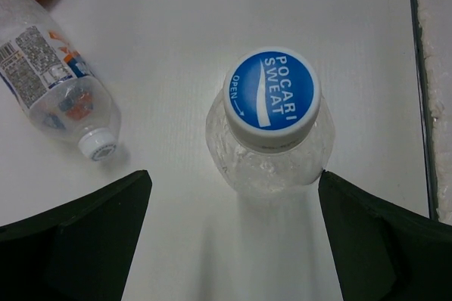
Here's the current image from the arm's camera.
A pointer held at the blue-and-white cap at column 271, row 88 should indicate the bottle at column 56, row 89. Which way in the image does it aim horizontally, right or left? -> left
The gripper is over the bottle at column 56, row 89 and must go to the blue-and-white cap at column 271, row 88. Which way across the image should it move, right or left? -> right
